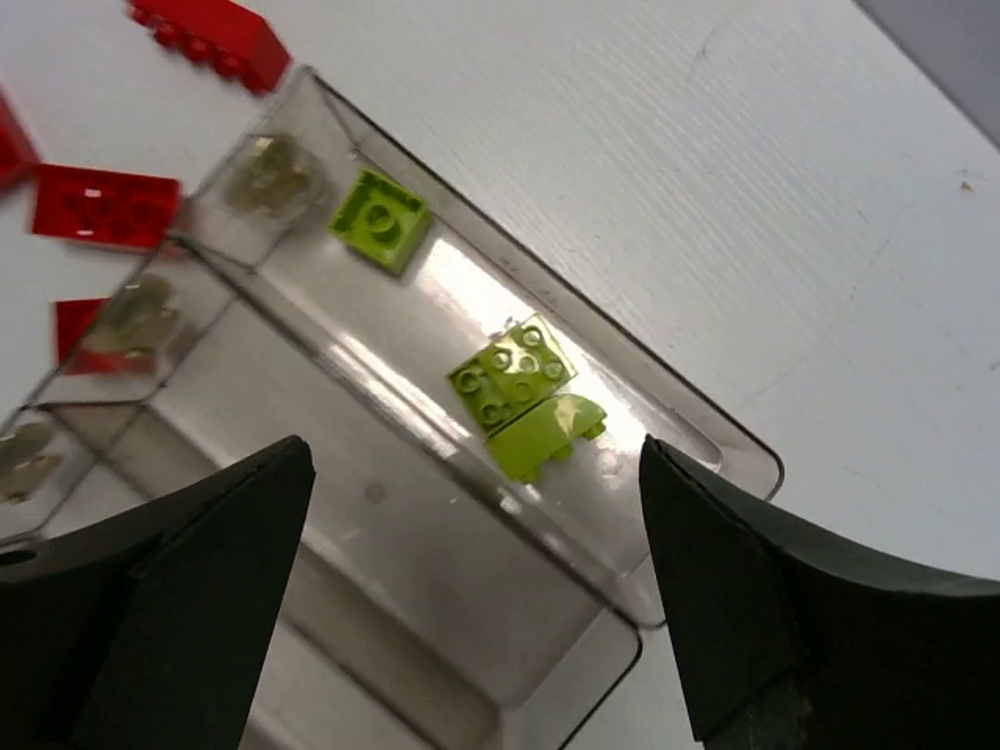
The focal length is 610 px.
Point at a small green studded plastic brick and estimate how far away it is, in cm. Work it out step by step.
Position in the image: (383, 219)
Opposite edges: (346, 198), (419, 244)
Size in pixels = √((419 − 346)² + (244 − 198)²) = 86 px
Real size ≈ 3.6 cm
Depth = focal length × real size ÷ size in pixels = 610 × 3.6 ÷ 86 = 25.5 cm
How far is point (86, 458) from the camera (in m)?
0.275
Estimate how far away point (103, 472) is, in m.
0.283
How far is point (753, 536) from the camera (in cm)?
8.7
